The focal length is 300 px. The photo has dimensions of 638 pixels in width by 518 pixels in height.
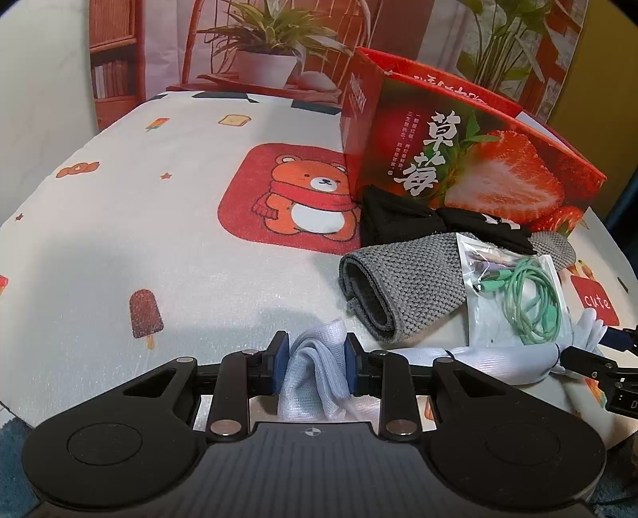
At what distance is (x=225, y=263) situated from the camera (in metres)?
0.198

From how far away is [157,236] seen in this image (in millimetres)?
205

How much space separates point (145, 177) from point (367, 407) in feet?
0.913

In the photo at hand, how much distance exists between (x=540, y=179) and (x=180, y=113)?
0.480 m

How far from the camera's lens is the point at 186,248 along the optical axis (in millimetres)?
202

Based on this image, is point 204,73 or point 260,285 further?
point 204,73

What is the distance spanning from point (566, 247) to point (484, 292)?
0.177m

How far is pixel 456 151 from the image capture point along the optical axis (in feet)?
0.721

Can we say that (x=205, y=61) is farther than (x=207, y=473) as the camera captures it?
Yes

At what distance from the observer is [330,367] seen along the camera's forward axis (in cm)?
13.5

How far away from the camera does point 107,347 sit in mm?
140

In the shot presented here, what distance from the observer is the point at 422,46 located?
0.470m

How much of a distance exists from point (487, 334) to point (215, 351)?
17.5 cm

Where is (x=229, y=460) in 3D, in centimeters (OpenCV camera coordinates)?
(-1.6, 3.8, 4.8)

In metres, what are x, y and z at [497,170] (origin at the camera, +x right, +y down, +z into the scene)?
(0.169, -0.089, 0.227)

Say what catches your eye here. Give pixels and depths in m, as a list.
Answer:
- red strawberry box (471, 159): 0.224 m
- folded grey knit cloth (403, 283): 0.175 m
- long white sock (495, 357): 0.145 m

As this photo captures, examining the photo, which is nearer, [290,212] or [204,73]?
[290,212]

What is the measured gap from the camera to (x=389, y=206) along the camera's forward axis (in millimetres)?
238
